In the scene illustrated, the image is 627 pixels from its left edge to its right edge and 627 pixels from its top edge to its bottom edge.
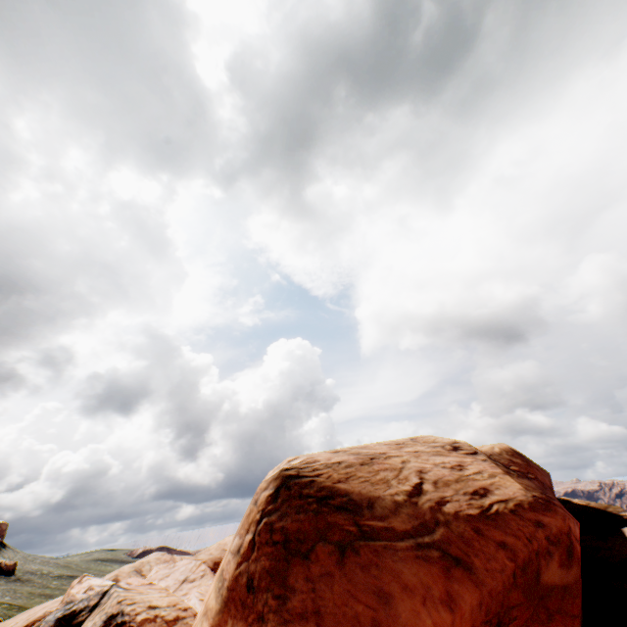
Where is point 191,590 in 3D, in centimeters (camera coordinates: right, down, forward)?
(-753, 1708, 1934)

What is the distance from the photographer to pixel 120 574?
1097 inches

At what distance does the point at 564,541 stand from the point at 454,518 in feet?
9.12

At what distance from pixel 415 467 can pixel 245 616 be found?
5999 millimetres

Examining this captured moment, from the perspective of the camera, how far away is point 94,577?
1922 cm

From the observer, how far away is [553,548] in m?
7.64

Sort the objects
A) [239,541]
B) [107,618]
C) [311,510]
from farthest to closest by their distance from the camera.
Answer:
1. [107,618]
2. [239,541]
3. [311,510]

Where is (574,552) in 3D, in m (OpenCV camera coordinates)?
(6.61, 6.04, 7.94)

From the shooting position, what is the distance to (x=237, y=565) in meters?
8.27

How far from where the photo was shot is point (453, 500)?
853 cm

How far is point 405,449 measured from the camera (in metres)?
12.8

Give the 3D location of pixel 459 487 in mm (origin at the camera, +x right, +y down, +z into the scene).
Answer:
(4241, 5036, 9078)

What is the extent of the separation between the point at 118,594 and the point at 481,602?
17204 millimetres

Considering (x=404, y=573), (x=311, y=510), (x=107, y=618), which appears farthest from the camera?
(x=107, y=618)

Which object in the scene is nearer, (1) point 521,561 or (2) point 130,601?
(1) point 521,561

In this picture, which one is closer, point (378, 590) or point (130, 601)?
point (378, 590)

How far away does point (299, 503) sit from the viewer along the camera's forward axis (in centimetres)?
841

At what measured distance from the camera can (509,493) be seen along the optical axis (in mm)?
8812

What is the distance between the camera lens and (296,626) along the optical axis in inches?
266

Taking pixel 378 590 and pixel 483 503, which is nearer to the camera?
pixel 378 590

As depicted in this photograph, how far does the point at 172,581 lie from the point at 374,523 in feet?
67.6

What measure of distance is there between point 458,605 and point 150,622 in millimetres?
14830

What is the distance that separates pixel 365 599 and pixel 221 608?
157 inches
